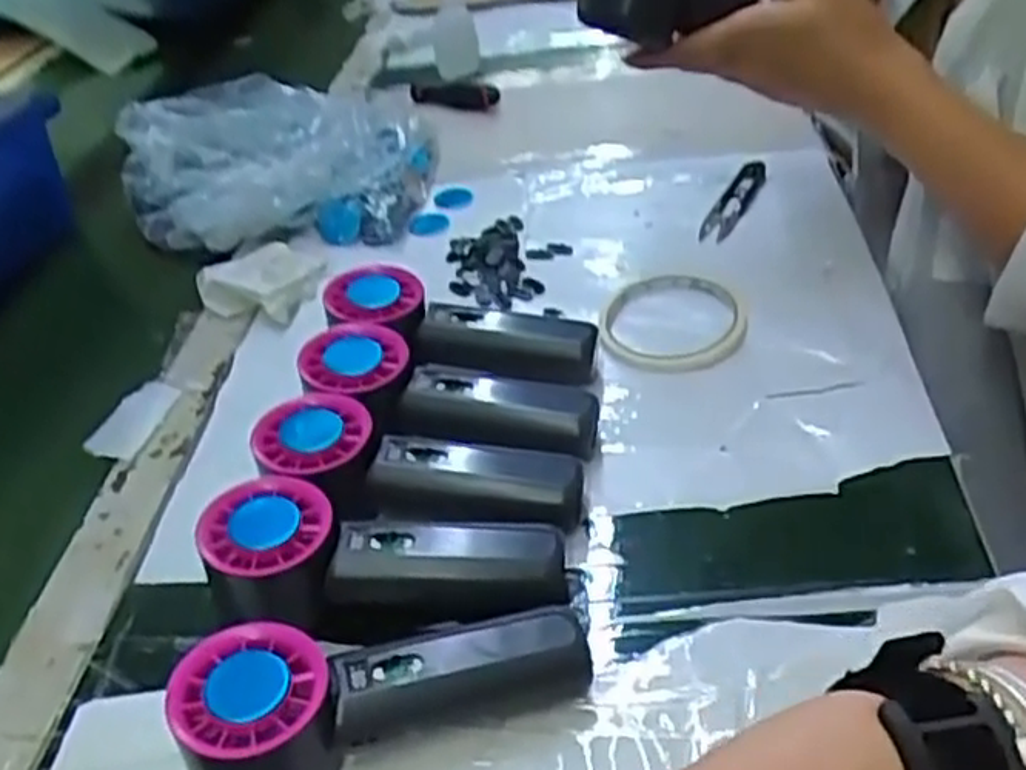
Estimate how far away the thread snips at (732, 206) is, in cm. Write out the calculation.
Opposite edges: (761, 161), (702, 241)
Physical span ≈ 7.1 cm
Span in pixels = √((761 - 702)² + (241 - 161)²) = 99 px
Focal length ≈ 980 px
Distance from the camera = focal length · physical span / span in pixels = 980 · 7.1 / 99 = 70.3 cm
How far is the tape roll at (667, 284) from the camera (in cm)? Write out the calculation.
Opposite edges: (599, 324), (747, 324)
Physical span ≈ 8.8 cm
Span in pixels = 747 - 599 = 148 px
Distance from the camera = focal length · physical span / span in pixels = 980 · 8.8 / 148 = 58.3 cm
